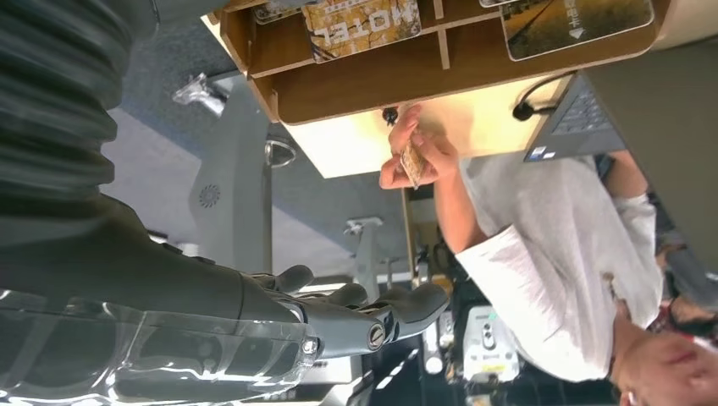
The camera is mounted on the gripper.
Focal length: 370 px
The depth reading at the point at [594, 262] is 65.9 cm.
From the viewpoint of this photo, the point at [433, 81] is 18.0 cm away.
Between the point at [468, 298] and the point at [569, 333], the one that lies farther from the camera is the point at [468, 298].
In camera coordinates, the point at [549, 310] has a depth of 61.2 cm.
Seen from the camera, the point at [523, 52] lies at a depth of 15.0 cm.
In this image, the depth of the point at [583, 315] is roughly 62.6 cm.
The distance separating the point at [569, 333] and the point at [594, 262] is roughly 14.1 cm.
